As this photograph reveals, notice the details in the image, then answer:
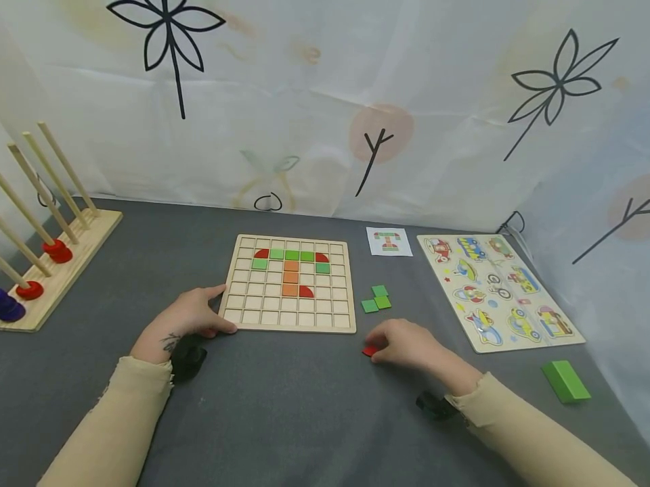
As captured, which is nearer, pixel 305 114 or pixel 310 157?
pixel 305 114

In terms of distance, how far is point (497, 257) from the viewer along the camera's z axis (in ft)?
2.289

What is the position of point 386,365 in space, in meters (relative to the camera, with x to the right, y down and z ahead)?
(0.090, 0.201, 0.472)

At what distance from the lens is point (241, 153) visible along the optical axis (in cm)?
59.4

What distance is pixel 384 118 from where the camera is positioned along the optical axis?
52.6 cm

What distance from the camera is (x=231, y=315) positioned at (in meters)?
0.507

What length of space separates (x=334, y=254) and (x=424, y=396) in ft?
1.031

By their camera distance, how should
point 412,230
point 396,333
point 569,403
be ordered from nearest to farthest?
point 396,333 → point 569,403 → point 412,230

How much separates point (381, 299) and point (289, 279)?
17.1cm

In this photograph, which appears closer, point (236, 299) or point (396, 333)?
point (396, 333)

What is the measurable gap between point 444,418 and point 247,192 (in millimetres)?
551

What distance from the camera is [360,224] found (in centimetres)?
72.0

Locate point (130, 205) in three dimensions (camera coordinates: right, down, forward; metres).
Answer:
(-0.414, -0.091, 0.674)

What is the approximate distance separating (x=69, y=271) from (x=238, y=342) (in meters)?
0.311

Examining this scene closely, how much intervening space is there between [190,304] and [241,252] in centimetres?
18.9

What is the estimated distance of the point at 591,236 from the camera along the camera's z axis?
58.1cm

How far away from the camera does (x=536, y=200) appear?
0.710 meters

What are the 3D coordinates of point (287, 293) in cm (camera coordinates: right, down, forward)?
(-6.6, 9.7, 55.6)

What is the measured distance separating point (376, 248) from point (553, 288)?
1.220 feet

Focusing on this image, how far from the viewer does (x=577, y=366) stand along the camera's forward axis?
1.782 ft

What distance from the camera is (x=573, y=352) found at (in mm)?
560

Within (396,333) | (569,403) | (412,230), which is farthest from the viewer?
(412,230)
